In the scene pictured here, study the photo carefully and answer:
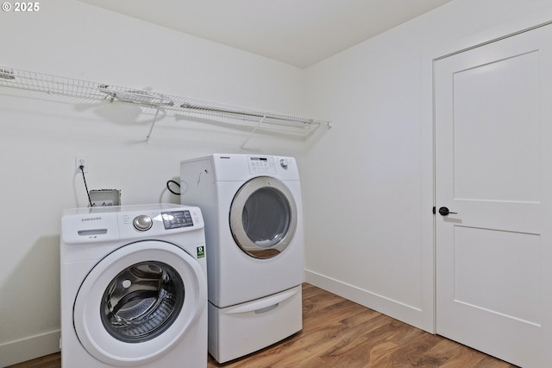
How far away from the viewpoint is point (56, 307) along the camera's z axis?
6.06 feet

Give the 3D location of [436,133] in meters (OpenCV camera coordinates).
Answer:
(1.10, -0.34, 2.00)

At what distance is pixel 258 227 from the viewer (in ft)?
6.31

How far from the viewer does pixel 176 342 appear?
4.80 ft

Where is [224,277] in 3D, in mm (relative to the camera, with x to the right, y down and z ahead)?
(-294, 537, 1679)

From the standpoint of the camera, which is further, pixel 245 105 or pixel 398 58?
pixel 245 105

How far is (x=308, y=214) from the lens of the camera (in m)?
3.07

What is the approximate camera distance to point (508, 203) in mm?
1696

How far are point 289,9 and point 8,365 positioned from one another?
2.80 meters

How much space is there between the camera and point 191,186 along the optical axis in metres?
2.00

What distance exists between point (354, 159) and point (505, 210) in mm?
1144

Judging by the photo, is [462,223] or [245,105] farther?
[245,105]

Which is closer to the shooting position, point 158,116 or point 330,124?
point 158,116

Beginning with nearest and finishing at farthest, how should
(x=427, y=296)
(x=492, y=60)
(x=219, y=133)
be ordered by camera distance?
(x=492, y=60)
(x=427, y=296)
(x=219, y=133)

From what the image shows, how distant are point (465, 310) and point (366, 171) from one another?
118cm

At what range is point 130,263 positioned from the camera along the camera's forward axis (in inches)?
53.8

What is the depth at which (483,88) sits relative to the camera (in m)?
1.78

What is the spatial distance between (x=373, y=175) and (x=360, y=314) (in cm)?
111

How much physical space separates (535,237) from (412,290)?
839mm

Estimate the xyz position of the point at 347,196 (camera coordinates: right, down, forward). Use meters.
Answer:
(0.64, 0.11, 2.65)

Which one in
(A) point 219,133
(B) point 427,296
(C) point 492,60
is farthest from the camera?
(A) point 219,133

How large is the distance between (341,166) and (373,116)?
0.53 metres

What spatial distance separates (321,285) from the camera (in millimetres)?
2902
